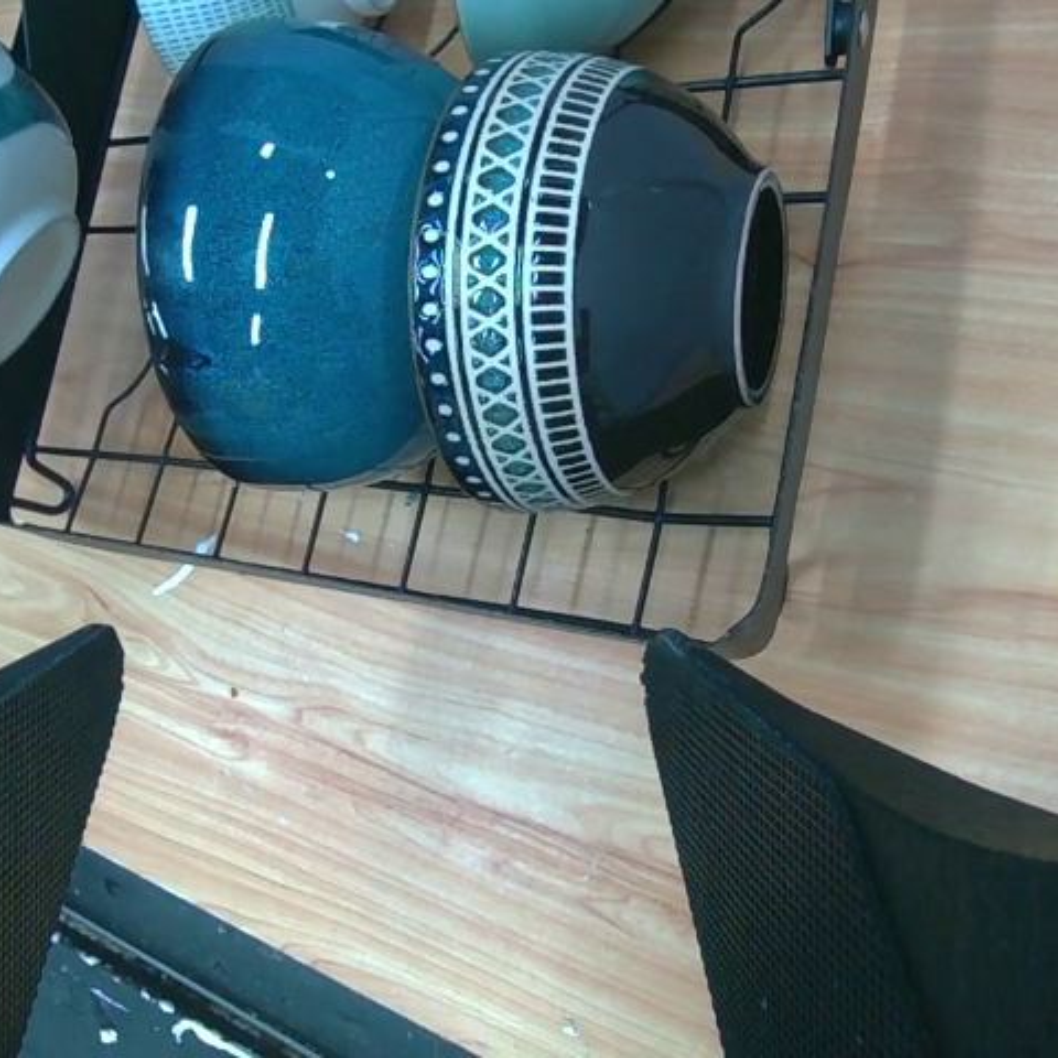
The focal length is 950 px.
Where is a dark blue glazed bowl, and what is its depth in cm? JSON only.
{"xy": [305, 104], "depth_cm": 20.2}
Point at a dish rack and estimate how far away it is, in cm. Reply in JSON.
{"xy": [668, 560], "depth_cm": 27.5}
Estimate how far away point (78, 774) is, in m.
0.13
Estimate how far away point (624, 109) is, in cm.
19.3
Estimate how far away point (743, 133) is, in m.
0.29
